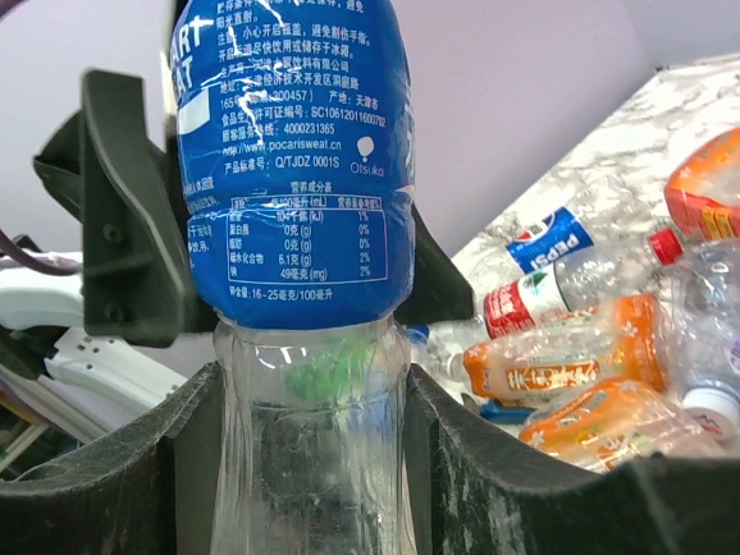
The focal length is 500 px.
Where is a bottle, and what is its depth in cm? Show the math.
Pixel: (612, 339)
Opposite edges: (466, 367), (665, 340)
Size in the image = √((665 - 466)² + (367 - 340)²) = 201 px
Real size ≈ 17.1 cm
Distance = focal length × real size / size in the image = 500 × 17.1 / 201 = 42.5 cm
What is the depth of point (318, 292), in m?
0.115
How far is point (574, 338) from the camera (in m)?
0.438
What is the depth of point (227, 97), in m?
0.111
